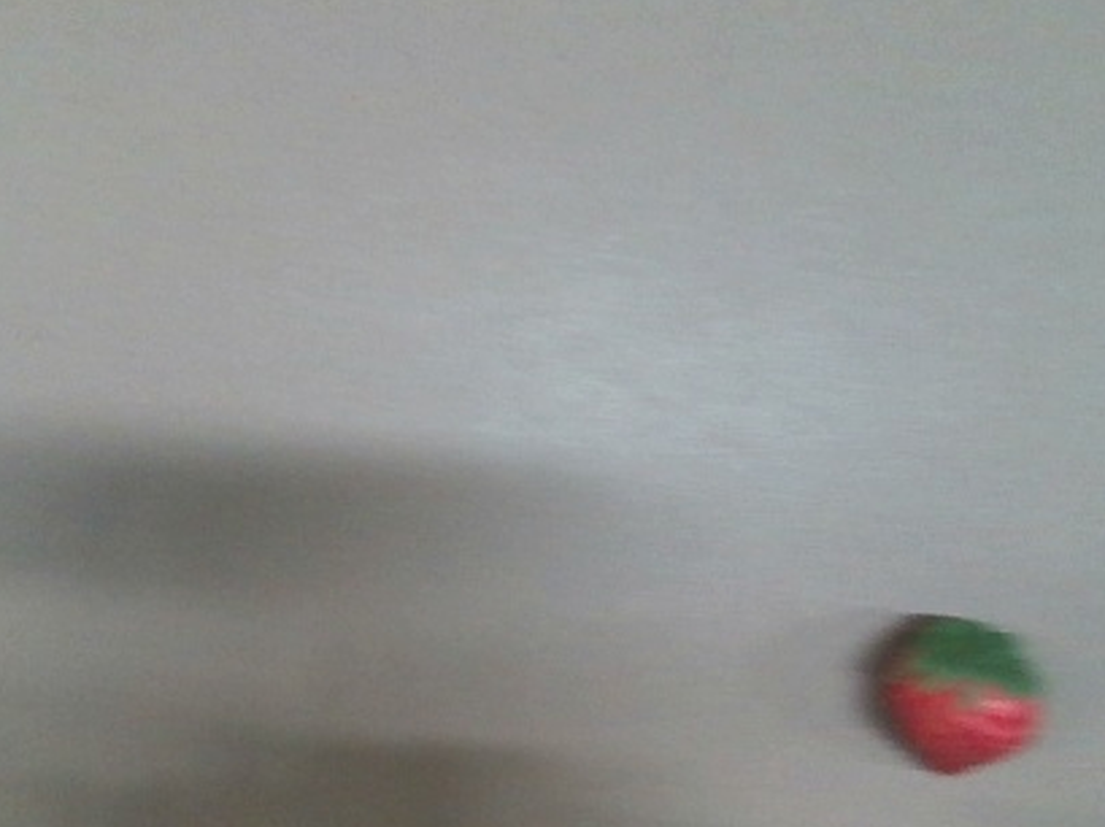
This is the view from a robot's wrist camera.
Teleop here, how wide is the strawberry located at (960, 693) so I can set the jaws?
approx. 32 millimetres

